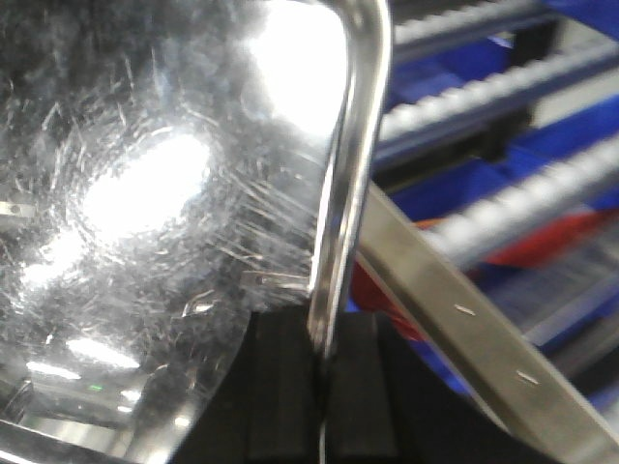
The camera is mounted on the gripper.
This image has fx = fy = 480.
<question>In three-dimensional space, how far apart are the spot at pixel (265, 330) and the spot at pixel (268, 285)? Give it in inches. Just the number.</question>
<answer>1.2</answer>
<question>Need depth of the spot at pixel (265, 330) from the camera. Give it in inches. Just the number.</question>
<answer>4.3</answer>
<question>How far does the spot at pixel (268, 285) lie from the point of view of this shot? Give it in inches. Just the number.</question>
<answer>5.5</answer>
